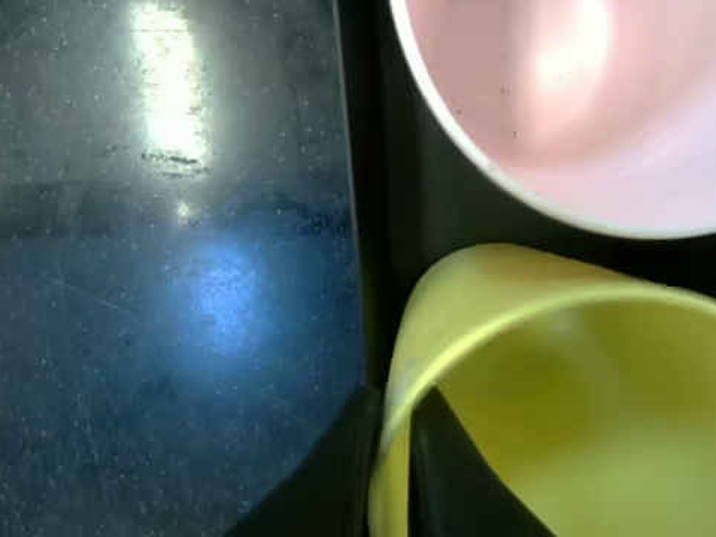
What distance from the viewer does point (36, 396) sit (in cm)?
17.2

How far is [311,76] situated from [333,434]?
0.11m

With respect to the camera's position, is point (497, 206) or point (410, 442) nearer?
point (410, 442)

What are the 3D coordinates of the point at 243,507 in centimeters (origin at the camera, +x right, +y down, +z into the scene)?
(-4.3, 9.0, 18.2)

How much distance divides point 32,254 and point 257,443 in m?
0.10

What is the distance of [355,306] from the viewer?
16.4cm

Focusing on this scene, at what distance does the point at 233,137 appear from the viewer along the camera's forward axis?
15.1 cm

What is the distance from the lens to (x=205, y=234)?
0.16 m

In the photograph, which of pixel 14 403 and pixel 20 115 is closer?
pixel 20 115

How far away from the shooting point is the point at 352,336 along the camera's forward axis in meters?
0.17

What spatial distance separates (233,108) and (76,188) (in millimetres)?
57

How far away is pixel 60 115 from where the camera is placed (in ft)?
0.49

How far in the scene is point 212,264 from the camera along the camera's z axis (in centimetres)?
16.1

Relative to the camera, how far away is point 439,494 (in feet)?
0.21

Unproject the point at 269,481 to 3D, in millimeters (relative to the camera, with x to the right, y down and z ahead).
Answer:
(-33, 79, 179)

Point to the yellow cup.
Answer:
[604,403]

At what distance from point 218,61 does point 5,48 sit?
0.06 meters

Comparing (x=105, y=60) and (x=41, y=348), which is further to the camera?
(x=41, y=348)
